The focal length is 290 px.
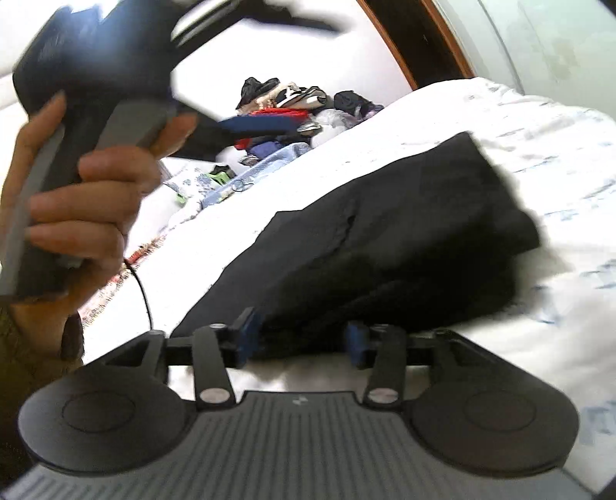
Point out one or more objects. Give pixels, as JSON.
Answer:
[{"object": "white bed", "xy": [539, 154]}]

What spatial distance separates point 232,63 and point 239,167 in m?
1.268

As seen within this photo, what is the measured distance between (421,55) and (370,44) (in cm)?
76.5

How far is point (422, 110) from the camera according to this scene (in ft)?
1.444

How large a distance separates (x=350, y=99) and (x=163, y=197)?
88.38 inches

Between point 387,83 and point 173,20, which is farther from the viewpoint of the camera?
point 387,83

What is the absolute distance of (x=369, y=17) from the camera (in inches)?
80.17

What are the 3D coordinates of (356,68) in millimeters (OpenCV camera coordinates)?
(530, -1809, 2403)

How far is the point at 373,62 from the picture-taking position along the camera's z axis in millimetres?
2328

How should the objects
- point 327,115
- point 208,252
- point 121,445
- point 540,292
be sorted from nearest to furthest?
point 121,445, point 540,292, point 208,252, point 327,115

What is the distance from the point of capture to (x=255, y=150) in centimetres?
239.2

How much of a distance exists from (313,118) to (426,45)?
1860 millimetres

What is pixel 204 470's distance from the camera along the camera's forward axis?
35 millimetres

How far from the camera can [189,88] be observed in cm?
285.5

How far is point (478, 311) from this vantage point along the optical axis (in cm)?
10.3

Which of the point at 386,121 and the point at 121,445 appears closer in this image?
the point at 121,445

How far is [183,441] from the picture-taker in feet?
0.135

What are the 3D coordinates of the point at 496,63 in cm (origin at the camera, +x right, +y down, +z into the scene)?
(85.0, -82.0, 83.6)
